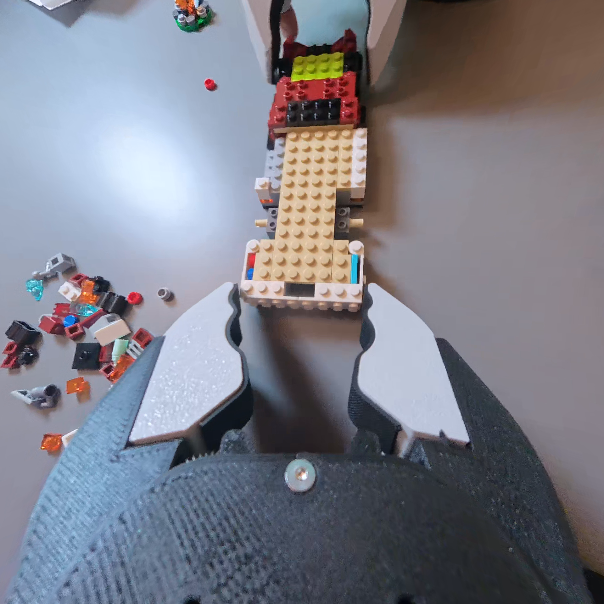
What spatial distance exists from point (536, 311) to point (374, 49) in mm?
174

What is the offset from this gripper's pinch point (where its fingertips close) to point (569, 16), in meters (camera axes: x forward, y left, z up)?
(0.028, -0.183, 0.185)

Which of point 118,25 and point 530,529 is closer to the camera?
point 530,529

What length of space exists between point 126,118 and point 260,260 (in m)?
0.186

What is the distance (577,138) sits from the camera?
151 mm

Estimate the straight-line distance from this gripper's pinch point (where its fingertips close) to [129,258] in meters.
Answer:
0.123

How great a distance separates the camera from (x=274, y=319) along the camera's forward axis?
150mm

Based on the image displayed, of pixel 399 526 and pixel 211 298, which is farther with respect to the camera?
pixel 211 298

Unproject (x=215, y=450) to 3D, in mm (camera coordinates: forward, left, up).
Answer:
(69, 24, -41)

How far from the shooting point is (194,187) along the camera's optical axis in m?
0.180

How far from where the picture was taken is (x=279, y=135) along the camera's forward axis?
0.157 m

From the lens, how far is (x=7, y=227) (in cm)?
19.3

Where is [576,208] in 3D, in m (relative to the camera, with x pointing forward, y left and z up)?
(0.142, -0.154, 0.053)

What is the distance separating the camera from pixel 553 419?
11.9cm

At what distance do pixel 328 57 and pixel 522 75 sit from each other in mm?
128

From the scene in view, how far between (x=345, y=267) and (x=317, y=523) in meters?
0.106

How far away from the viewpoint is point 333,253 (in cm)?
13.5

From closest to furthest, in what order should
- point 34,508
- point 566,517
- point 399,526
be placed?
point 399,526 → point 566,517 → point 34,508

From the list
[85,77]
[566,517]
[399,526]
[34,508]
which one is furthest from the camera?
[85,77]

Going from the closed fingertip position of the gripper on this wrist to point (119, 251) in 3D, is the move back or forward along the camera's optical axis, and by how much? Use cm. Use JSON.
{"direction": "forward", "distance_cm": 3.1}

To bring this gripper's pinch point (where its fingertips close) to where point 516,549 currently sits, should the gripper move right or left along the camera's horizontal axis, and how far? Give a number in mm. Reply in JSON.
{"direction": "right", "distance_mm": 37}

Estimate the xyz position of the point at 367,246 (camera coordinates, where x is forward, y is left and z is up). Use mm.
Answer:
(153, -40, 34)

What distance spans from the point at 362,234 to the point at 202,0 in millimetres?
258

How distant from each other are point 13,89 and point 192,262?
26.6cm

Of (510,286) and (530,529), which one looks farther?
(510,286)

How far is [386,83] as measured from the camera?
0.180 metres

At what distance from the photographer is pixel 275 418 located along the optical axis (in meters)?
0.136
